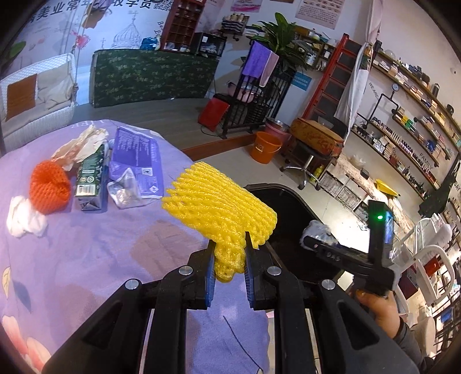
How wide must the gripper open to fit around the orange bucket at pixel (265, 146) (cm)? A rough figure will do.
26 cm.
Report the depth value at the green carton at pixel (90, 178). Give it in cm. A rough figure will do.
21 cm.
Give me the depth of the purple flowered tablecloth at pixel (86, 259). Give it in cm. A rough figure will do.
15 cm.
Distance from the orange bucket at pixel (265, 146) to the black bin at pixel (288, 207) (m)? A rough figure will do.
1.33 m.
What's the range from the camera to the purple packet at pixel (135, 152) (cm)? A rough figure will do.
29 cm.
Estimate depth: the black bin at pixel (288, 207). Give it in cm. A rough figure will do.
48 cm.
